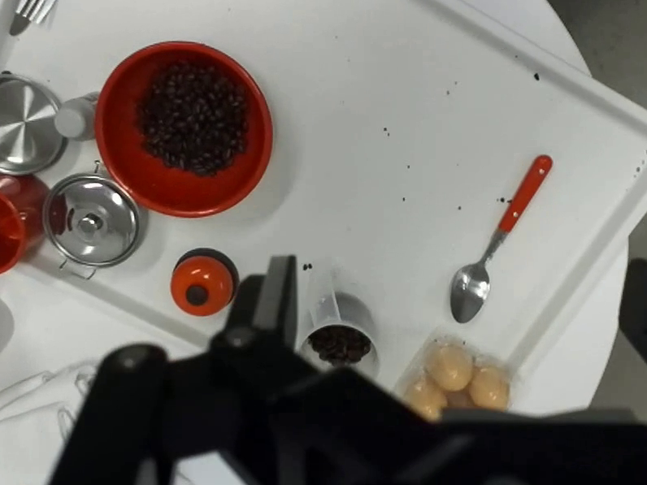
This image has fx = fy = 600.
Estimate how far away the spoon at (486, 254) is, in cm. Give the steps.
Real span ~ 18.3 cm
Edges: (455, 318), (532, 163)
Span in pixels = sqrt((532 - 455)**2 + (318 - 163)**2) = 173 px
Distance = focal length * real span / span in pixels = 600 * 18.3 / 173 = 63.5 cm
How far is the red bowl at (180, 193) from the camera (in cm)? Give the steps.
Real span ~ 16.4 cm
Edges: (119, 64), (248, 193)
Span in pixels = sqrt((248 - 119)**2 + (193 - 64)**2) = 182 px
Distance = focal length * real span / span in pixels = 600 * 16.4 / 182 = 54.1 cm
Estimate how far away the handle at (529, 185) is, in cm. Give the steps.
Real span ~ 8.9 cm
Edges: (502, 232), (547, 156)
Span in pixels = sqrt((547 - 502)**2 + (232 - 156)**2) = 88 px
Distance = focal length * real span / span in pixels = 600 * 8.9 / 88 = 60.7 cm
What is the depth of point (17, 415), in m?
0.664
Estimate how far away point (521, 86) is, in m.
0.585
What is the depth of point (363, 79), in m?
0.588
